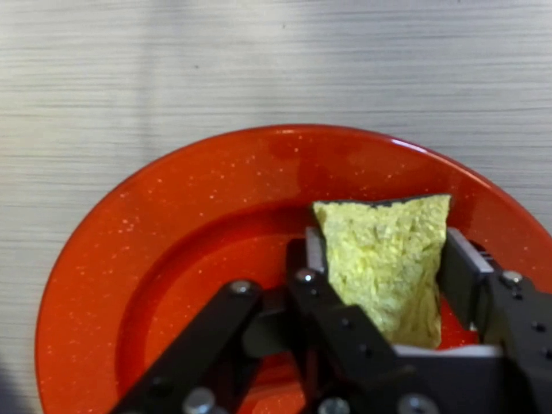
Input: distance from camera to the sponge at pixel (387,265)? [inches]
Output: Maybe 5.9 inches.
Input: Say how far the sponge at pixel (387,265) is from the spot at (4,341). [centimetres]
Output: Somewhere around 21.3 centimetres.
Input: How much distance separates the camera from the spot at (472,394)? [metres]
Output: Looks like 0.084 metres.
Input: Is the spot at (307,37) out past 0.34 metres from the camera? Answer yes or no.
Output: no
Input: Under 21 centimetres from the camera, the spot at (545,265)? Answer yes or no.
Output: yes
